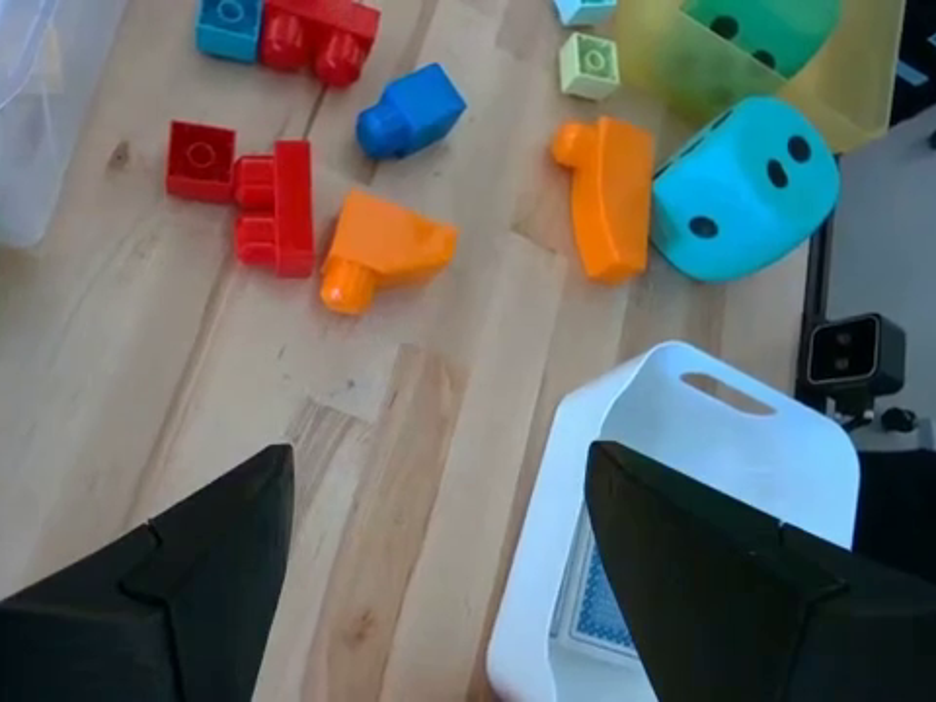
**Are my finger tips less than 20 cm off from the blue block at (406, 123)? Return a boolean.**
False

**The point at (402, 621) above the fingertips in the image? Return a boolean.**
False

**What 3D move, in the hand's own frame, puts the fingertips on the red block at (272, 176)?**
7.0 cm left, 3.2 cm up, 23.5 cm forward

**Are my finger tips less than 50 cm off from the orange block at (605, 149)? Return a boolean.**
True

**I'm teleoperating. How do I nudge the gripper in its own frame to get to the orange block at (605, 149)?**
12.1 cm right, 4.4 cm up, 30.6 cm forward

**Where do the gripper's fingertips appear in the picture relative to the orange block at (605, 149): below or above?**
Below

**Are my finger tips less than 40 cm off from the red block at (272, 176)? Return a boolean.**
True

